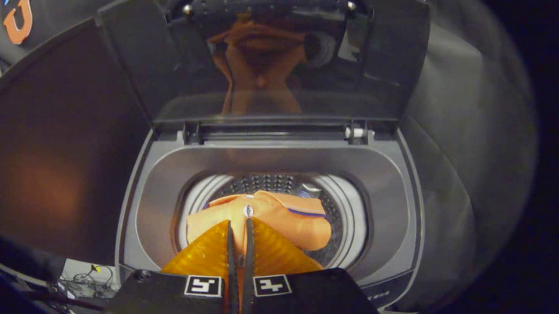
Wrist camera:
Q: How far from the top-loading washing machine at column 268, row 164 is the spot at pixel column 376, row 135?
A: ~16.8 centimetres
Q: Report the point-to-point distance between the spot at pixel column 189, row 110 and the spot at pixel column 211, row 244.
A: ~20.0 centimetres
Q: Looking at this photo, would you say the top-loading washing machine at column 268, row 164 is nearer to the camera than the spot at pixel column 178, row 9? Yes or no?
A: No
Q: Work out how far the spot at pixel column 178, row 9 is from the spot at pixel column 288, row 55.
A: ~12.2 centimetres
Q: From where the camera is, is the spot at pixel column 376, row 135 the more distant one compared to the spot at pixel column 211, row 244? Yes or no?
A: Yes
